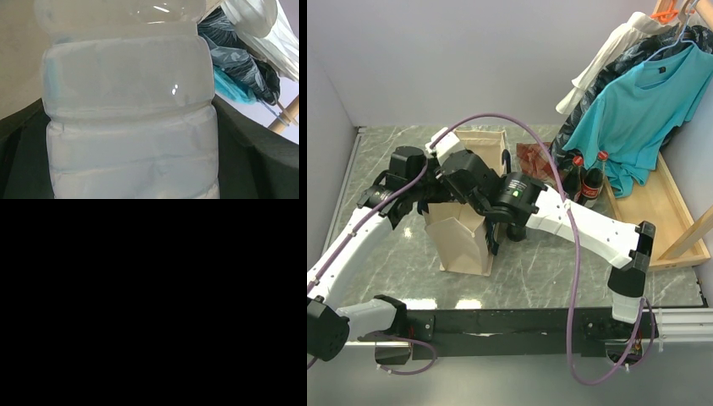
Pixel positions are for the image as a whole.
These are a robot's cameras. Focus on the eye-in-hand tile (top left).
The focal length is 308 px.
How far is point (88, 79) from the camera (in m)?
0.094
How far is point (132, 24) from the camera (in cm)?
9.7
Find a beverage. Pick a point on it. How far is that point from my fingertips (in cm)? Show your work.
Where the fingertips would meet: pixel (138, 94), depth ≈ 14.9 cm
Beverage: pixel (129, 127), depth ≈ 9.2 cm
Ahead = object depth - fingertip depth = 9.2 - 14.9 = -5.7 cm
Right of the fingertips ≈ 0.0 cm
Down from the fingertips ≈ 0.3 cm
Straight-line distance = √(ahead² + right² + down²) = √((-5.7)² + 0.0² + 0.3²) = 5.7 cm
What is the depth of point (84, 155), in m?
0.092
